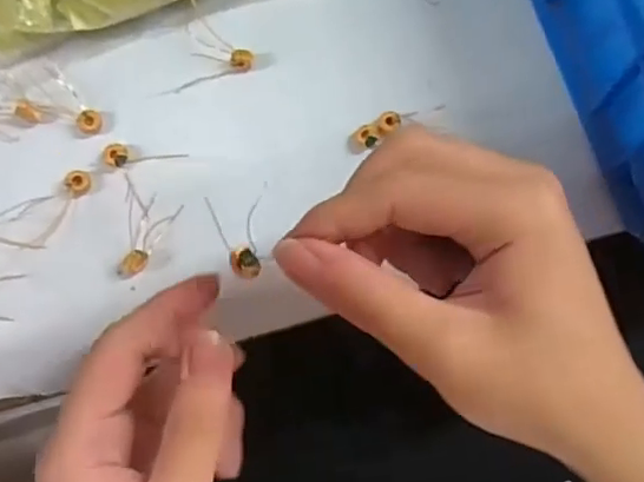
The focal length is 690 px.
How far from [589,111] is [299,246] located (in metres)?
0.180

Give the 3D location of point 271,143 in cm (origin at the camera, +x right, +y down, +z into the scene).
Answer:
(-2.5, -4.9, 34.2)

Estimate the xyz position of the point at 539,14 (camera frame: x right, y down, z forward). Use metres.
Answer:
(0.109, -0.113, 0.337)

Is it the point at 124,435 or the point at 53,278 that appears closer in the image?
the point at 124,435

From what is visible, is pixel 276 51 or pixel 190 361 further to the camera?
pixel 276 51

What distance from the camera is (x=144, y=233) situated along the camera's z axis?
32.5cm

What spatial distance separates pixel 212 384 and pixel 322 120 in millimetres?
155

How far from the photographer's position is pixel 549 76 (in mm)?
327

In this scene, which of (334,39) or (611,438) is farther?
(334,39)

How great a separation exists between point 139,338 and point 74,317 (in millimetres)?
78

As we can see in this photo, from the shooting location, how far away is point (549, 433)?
0.698ft

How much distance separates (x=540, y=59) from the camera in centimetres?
32.9

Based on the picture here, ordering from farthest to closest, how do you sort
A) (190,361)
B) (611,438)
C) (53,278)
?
(53,278) → (190,361) → (611,438)

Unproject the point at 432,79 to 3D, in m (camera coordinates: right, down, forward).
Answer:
(0.055, -0.081, 0.342)

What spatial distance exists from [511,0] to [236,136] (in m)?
0.153

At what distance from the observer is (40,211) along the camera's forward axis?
329 millimetres

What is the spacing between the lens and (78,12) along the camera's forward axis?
32.4cm

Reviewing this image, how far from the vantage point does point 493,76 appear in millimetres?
334

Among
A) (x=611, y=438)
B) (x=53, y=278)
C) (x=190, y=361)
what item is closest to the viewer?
(x=611, y=438)

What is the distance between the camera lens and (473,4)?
343mm

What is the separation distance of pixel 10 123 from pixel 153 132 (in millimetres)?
70

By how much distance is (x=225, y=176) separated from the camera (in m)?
0.336

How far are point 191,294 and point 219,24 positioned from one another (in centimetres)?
14.7
